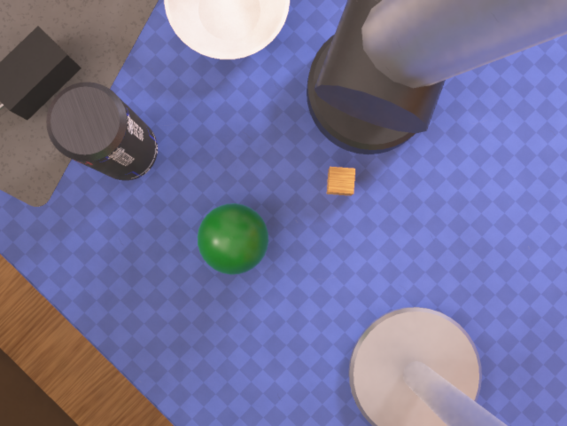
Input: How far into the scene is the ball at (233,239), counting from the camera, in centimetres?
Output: 55.6 cm
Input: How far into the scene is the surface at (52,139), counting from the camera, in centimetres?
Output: 48.4 cm
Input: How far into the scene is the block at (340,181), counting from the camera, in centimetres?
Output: 59.6 cm
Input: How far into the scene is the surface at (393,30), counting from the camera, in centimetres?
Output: 40.0 cm
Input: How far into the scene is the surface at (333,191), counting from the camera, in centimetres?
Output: 59.5 cm
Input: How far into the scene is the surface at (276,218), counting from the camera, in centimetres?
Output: 61.5 cm
